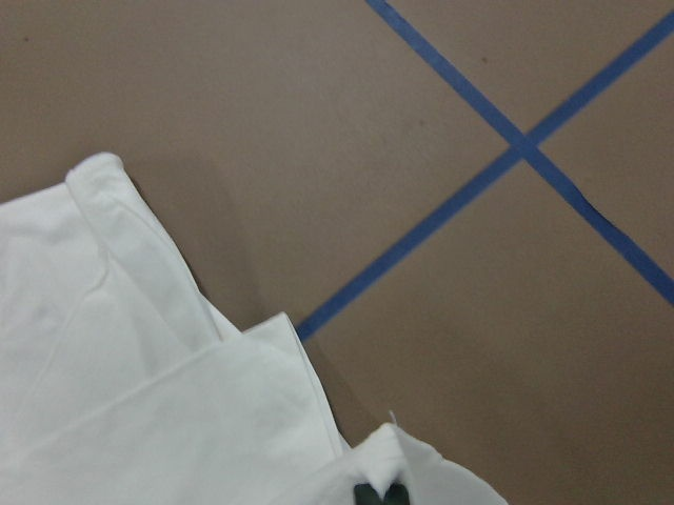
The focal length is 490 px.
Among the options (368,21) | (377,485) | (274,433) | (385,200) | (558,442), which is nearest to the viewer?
(377,485)

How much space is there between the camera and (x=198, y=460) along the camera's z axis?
0.284 metres

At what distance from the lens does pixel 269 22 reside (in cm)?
34.2

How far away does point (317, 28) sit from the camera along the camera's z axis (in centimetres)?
33.3

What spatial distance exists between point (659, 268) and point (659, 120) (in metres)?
0.085

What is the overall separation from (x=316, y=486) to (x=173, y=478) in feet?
0.497

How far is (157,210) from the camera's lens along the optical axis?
32.8 centimetres

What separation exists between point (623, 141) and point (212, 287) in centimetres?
25.8

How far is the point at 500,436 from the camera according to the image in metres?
0.257

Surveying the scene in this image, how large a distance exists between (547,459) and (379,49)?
0.859ft

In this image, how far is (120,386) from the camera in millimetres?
305

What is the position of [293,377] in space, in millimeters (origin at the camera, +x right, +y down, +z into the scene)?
(-26, 72, 277)

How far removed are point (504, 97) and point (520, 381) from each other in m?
0.167

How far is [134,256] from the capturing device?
12.58 inches

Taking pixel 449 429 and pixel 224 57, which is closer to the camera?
pixel 449 429

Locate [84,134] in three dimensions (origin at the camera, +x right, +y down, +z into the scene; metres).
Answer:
(-0.185, -0.085, 0.354)

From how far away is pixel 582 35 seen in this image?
29.3cm

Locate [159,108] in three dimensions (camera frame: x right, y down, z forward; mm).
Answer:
(-127, -101, 345)

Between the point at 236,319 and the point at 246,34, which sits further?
the point at 246,34

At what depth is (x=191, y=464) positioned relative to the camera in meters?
0.285

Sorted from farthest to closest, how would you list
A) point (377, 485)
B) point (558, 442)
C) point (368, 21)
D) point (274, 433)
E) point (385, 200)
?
point (368, 21) → point (385, 200) → point (274, 433) → point (558, 442) → point (377, 485)

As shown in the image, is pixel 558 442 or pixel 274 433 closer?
pixel 558 442

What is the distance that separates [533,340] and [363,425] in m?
0.104
